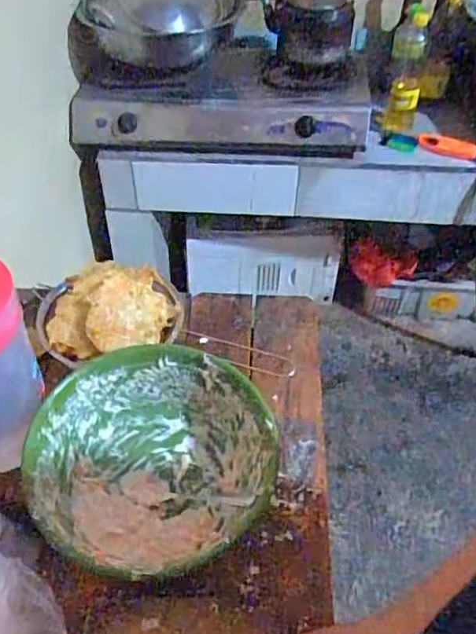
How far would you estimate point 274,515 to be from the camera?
23.24 inches

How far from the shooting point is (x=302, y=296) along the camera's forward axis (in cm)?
181.4

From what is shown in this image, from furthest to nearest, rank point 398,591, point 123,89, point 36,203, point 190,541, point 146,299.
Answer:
1. point 36,203
2. point 123,89
3. point 398,591
4. point 146,299
5. point 190,541

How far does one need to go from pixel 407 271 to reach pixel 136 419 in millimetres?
1304

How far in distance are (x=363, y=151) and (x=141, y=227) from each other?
0.61m

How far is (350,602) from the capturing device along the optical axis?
4.034ft

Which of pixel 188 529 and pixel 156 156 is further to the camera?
pixel 156 156

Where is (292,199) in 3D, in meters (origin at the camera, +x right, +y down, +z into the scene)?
(0.132, -0.291, 1.463)

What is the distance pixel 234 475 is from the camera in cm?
60.3

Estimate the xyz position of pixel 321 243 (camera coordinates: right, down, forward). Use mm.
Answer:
(241, -216, 1736)

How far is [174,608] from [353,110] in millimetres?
1193

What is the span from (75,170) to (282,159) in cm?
56.4

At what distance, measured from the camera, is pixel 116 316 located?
650mm

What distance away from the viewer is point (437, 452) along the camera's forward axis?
1.54 metres

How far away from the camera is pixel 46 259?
67.50 inches

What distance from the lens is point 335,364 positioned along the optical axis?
1678 millimetres

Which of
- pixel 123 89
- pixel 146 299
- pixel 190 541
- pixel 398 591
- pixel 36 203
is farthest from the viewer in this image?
pixel 36 203

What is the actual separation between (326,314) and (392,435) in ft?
1.42

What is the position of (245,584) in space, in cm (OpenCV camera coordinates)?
(0.6, 25.2, 54.8)

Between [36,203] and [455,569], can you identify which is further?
[36,203]

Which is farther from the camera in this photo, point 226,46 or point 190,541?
point 226,46

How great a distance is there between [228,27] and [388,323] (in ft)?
3.27

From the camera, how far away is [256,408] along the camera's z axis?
0.59 metres
